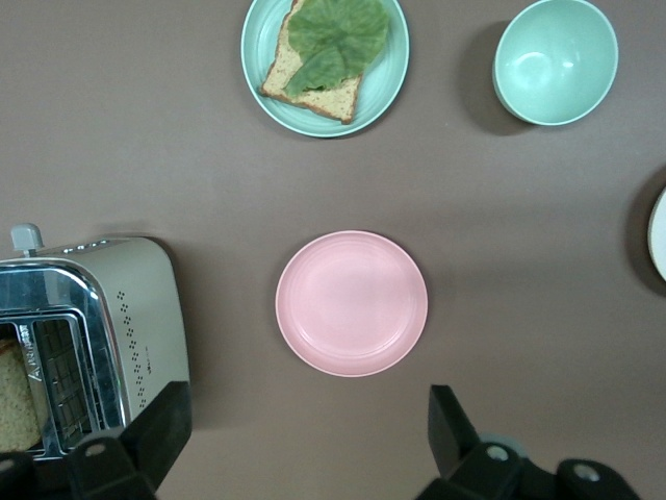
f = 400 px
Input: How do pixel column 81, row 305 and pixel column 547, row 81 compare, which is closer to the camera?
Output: pixel column 81, row 305
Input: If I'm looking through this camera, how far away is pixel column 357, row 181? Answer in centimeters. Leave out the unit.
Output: 52.4
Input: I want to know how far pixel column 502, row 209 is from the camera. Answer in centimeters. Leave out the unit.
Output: 52.6
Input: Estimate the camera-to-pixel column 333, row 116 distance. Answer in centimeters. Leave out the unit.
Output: 49.2
